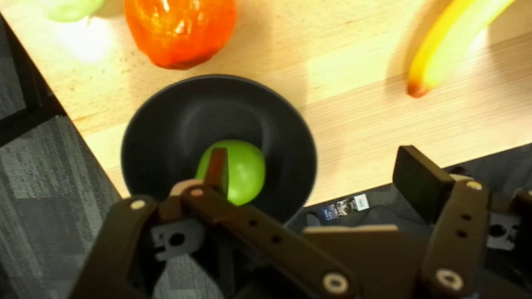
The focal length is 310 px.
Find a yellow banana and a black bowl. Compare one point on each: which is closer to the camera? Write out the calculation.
Yellow banana: pixel (468, 15), depth ≈ 26.6 cm
Black bowl: pixel (213, 108), depth ≈ 30.3 cm
Comparison: 26.6 < 30.3
Closer to the camera: yellow banana
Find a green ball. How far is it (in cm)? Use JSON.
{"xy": [246, 165], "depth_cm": 27.2}
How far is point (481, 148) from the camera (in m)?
0.33
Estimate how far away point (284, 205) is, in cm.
29.1
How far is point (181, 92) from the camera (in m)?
0.26
